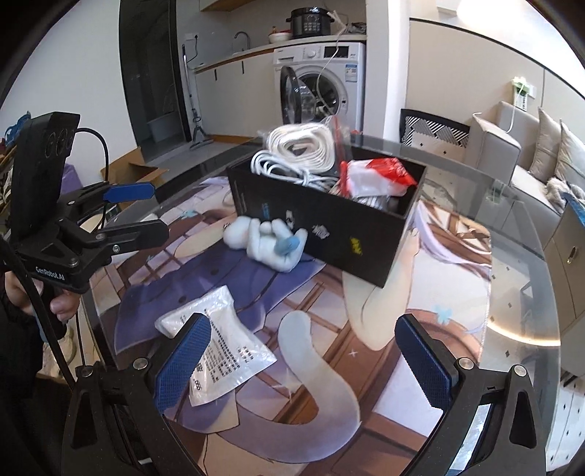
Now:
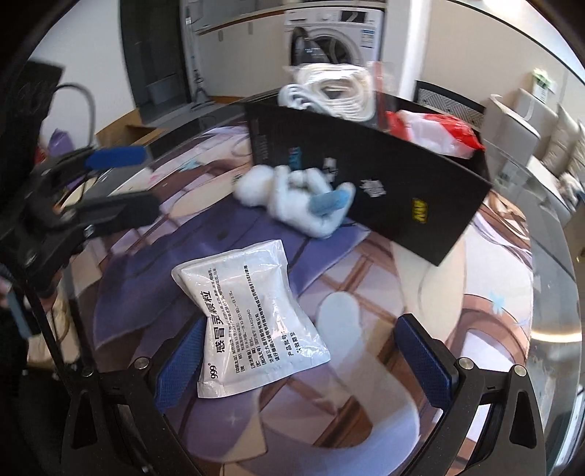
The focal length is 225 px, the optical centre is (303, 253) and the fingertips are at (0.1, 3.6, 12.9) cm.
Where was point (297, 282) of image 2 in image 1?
[266, 304]
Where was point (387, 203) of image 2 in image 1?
[332, 242]
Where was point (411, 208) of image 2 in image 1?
[350, 245]
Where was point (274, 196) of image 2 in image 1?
[250, 241]
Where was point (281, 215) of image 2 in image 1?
[255, 256]
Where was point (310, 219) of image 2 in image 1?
[276, 258]
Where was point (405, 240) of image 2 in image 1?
[353, 269]
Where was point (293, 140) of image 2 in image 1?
[263, 197]
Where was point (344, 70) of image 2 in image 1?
[304, 129]
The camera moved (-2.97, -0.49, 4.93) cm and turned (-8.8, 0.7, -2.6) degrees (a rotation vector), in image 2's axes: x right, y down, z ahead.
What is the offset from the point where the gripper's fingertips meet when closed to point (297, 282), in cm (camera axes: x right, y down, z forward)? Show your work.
Same point in image 1: (266, 304)
Lens distortion: small
Corrected for the turn = (266, 304) rotated by (8.8, -0.7, 2.6) degrees = (263, 267)
Disparity in x = 263 - 297 = -34 px
Pixels from centre = 263 - 303 = -40 px
Depth = (focal length * move right - pixels from centre * move ahead) / disparity = (225 * (-2.97) - (-40) * 4.93) / (-34) = (-668.25 - (-197.2)) / (-34) = -471.05 / (-34) = 13.9 cm
Right of the camera = (x - centre x) * depth / focal length = (297 - 303) * 13.9 / 225 = -0.4 cm
Down from the camera = (y - centre y) * depth / focal length = (282 - 253) * 13.9 / 225 = 1.8 cm
From the fingertips = (right, down, depth) - fingertips = (-0.4, 1.8, 13.9) - (0.1, 3.6, 12.9) = (-0.5, -1.8, 1.0) cm
Between the fingers? maybe
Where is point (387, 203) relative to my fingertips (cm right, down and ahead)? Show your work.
Same point in image 1: (332, 242)
Lens distortion: too large to triangulate
Depth by eye ~ 13.3 cm
Right of the camera ~ 5.3 cm
Down from the camera ~ -3.2 cm
From the fingertips = (right, down, depth) - fingertips = (5.3, -3.2, 13.3) - (0.1, 3.6, 12.9) = (5.2, -6.8, 0.4) cm
Between the fingers? no
